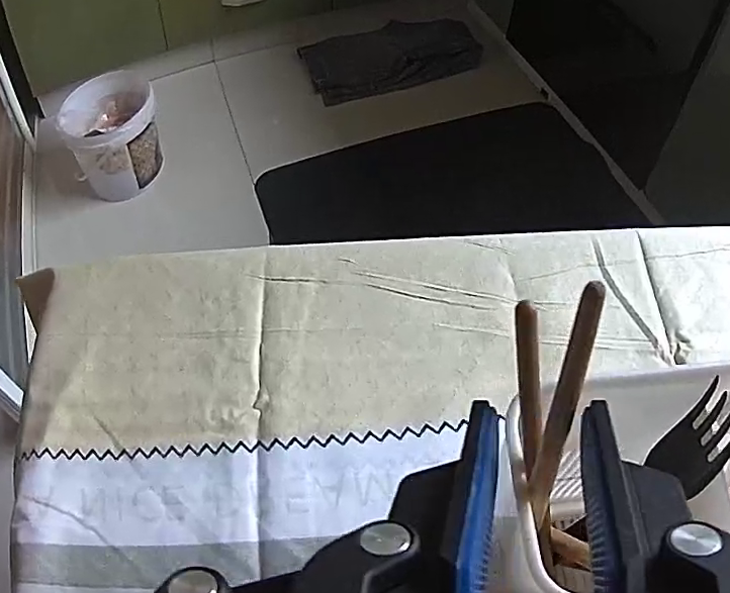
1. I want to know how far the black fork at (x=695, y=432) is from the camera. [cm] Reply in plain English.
I'd say 16.8cm.
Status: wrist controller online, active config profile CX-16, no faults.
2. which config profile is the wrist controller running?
The wrist controller is running profile CX-16.
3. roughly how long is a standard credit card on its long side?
About 8.6 cm
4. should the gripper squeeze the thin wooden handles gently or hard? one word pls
Gently
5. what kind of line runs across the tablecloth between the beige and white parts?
It's a dark zigzag line.
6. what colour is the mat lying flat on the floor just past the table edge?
Black
